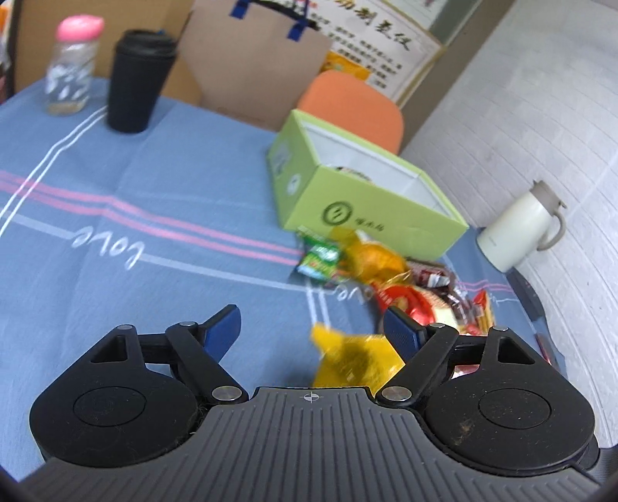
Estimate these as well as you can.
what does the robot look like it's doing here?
It seems to be picking up snack packets, maybe to put them in the box.

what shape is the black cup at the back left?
tapered cylinder, narrower at the base

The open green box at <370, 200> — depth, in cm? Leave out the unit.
32.4

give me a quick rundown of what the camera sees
A black gripper with blue pads is over a table with a blue cloth. Ahead of it are shiny snack packets and an open light green box, with a white jug off to the right. A black lidded cup, a bottle with a pink top and a paper bag are toward the back.

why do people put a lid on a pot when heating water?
The lid keeps heat and steam in, so the water boils faster.

